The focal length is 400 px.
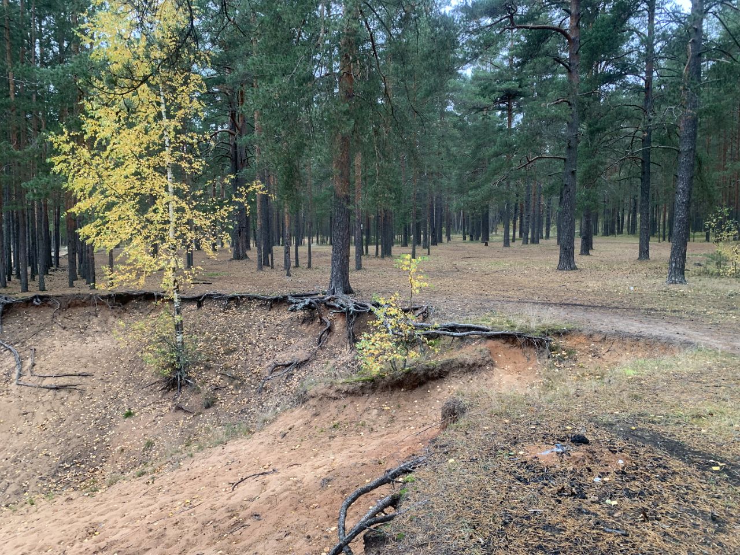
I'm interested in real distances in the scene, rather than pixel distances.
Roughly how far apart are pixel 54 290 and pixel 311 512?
15803 millimetres

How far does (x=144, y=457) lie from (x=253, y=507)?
469 cm

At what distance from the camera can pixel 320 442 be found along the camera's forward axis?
6.15m

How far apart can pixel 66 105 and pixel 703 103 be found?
19443mm

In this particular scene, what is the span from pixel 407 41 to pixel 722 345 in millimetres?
8885

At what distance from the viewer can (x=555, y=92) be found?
15461 mm

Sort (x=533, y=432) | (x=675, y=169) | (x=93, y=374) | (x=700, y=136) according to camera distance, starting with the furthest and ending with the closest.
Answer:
(x=700, y=136)
(x=675, y=169)
(x=93, y=374)
(x=533, y=432)

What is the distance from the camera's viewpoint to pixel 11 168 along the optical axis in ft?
50.0

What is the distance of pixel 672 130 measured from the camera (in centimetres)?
1600

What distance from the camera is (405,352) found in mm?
7258

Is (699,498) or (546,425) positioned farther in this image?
(546,425)

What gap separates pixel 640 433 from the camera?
3.76m

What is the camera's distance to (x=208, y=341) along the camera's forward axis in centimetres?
1101

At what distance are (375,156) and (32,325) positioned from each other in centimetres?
1171

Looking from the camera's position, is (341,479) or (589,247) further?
(589,247)

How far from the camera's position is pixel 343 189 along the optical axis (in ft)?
36.0

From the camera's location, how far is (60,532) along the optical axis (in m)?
5.10

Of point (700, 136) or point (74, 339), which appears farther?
point (700, 136)

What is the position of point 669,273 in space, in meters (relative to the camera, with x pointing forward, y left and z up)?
(12.16, -9.05, 0.11)

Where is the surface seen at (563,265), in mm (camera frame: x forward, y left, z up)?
(16781, -8057, 494)

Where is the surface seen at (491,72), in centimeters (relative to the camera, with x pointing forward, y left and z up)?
(2731, -821, 1390)

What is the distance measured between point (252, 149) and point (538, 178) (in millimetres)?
19392

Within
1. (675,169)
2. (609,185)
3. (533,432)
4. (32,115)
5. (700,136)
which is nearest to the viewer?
(533,432)
